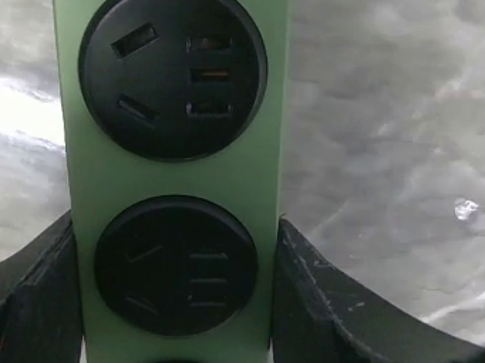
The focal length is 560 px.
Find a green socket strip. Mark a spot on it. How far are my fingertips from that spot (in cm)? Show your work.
Where the fingertips would meet: pixel (183, 227), depth ≈ 14.9 cm
Green socket strip: pixel (172, 73), depth ≈ 10.3 cm
Ahead = object depth - fingertip depth = 10.3 - 14.9 = -4.6 cm
Right of the fingertips ≈ 0.0 cm
Down from the fingertips ≈ -3.4 cm
Straight-line distance = sqrt(ahead^2 + right^2 + down^2) = sqrt((-4.6)^2 + 0.0^2 + (-3.4)^2) = 5.7 cm
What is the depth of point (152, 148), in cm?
10.9
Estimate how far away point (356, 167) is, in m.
0.149
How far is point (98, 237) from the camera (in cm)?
12.1
